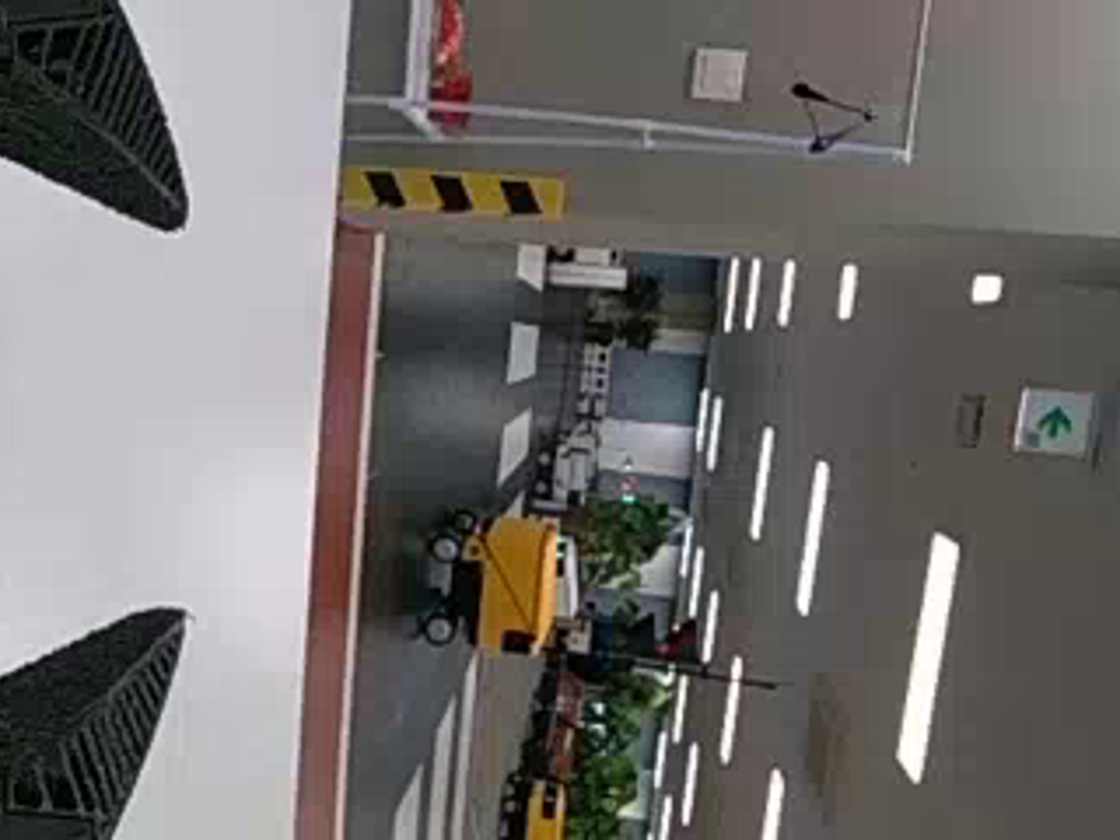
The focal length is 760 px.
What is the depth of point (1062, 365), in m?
2.94
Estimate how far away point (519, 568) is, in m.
4.36
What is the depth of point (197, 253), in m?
0.36
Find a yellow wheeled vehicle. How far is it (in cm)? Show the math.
Position in the image: (498, 551)
Opposite edges: (486, 644), (497, 518)
Size in the image = √((497 - 486)² + (644 - 518)²) = 126 px
Physical size ≈ 72.4 cm
Distance from the camera = focal length · physical size / size in the image = 760 · 72.4 / 126 = 436.7 cm
